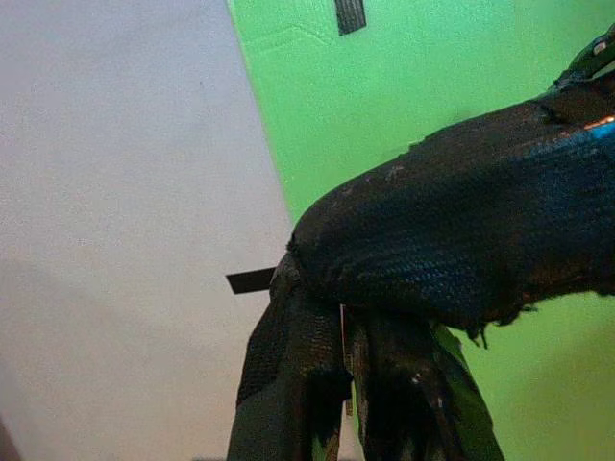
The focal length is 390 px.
more distant of the surface at [480, 167] / the surface at [305, 14]	The surface at [305, 14].
measured depth of the surface at [305, 151]	28 cm.
the surface at [332, 166] depth	28 cm.
more remote of the surface at [332, 83] and the surface at [427, 287]	The surface at [332, 83].
